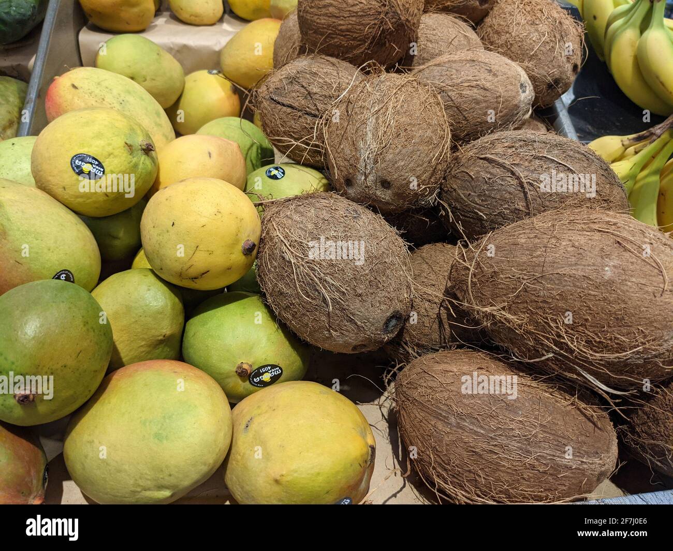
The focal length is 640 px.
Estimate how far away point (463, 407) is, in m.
0.435
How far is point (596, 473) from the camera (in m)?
0.427
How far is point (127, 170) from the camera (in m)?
0.458
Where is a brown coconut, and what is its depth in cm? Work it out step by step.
Location: (500, 432)
Endpoints: (397, 401), (613, 466)
Size in pixels = sqrt((613 - 397)**2 + (466 - 401)**2) = 226 px
True size ~ 15.2 cm
Distance from the camera = focal length * true size / size in pixels = 640 * 15.2 / 226 = 43.0 cm
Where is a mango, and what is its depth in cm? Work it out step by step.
Location: (148, 434)
Endpoints: (70, 473), (224, 396)
Size in pixels = sqrt((224 - 70)**2 + (473 - 396)**2) = 172 px
True size ~ 10.9 cm
Distance from the camera = focal length * true size / size in pixels = 640 * 10.9 / 172 = 40.6 cm
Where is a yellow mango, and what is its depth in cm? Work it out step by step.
Location: (201, 161)
Endpoints: (159, 163), (245, 159)
Size in pixels = sqrt((245 - 159)**2 + (163 - 159)**2) = 86 px
True size ~ 7.0 cm
Distance from the camera = focal length * true size / size in pixels = 640 * 7.0 / 86 = 52.1 cm
